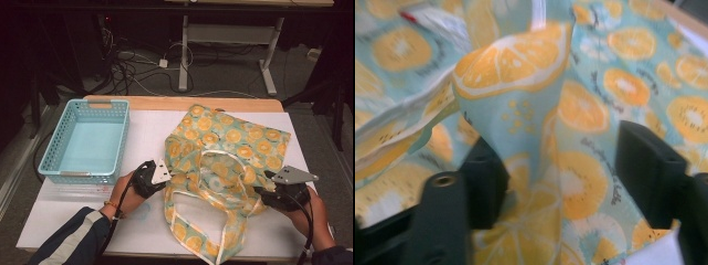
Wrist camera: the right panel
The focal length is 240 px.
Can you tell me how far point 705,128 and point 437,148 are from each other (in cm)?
22.6

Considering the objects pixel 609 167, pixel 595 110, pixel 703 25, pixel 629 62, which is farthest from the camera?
pixel 703 25

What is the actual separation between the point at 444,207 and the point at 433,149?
10.8 cm

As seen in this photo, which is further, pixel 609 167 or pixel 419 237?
pixel 609 167

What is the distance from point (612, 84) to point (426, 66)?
0.16 meters

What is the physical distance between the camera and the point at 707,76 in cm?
24.9

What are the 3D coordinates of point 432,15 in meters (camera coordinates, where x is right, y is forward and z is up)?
(-0.092, 0.229, 0.109)

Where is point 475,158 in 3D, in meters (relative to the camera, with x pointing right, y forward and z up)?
(-0.018, 0.079, -0.008)

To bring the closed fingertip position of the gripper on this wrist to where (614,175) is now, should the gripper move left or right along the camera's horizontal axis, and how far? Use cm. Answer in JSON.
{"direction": "right", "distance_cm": 4.4}

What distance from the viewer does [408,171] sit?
0.15 metres

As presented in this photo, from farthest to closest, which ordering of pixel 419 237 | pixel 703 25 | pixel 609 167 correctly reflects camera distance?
pixel 703 25 → pixel 609 167 → pixel 419 237

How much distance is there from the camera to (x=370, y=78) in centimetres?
18.4

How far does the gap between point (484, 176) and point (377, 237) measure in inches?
1.24

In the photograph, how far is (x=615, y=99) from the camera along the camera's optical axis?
0.683 feet

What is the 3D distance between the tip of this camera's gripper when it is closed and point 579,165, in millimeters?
62

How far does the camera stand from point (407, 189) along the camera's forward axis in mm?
145

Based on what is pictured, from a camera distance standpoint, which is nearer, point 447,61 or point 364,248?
point 364,248

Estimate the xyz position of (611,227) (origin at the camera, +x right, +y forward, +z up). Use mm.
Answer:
(51, 150, -60)

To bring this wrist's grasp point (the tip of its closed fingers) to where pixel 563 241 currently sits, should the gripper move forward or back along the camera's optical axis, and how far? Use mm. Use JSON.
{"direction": "forward", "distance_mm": 30}

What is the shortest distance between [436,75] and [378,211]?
107 millimetres

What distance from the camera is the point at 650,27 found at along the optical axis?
0.28m

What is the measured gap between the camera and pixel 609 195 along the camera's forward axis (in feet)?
0.52

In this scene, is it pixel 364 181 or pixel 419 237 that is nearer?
pixel 419 237

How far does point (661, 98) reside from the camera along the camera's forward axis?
8.63 inches

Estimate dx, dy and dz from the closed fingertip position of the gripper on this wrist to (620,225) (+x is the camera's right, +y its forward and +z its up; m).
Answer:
(0.042, 0.039, -0.054)

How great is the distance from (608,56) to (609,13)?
0.07 m

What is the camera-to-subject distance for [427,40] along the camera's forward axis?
0.707ft
